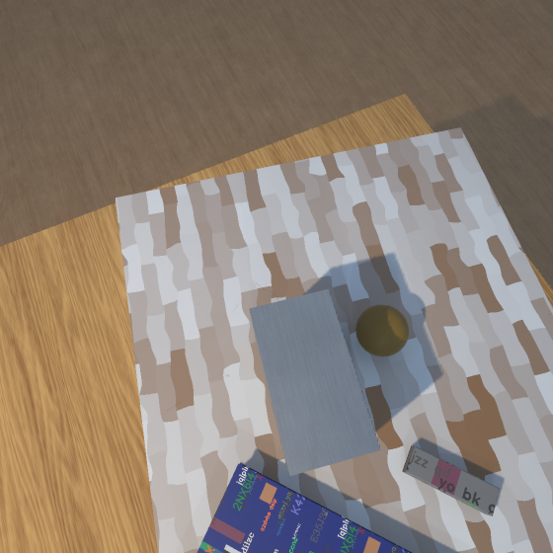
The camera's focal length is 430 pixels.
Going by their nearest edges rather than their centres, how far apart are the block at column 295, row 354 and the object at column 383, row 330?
1 inch
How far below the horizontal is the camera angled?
68°
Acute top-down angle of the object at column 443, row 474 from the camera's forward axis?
64°
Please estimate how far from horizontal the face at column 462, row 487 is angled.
0°
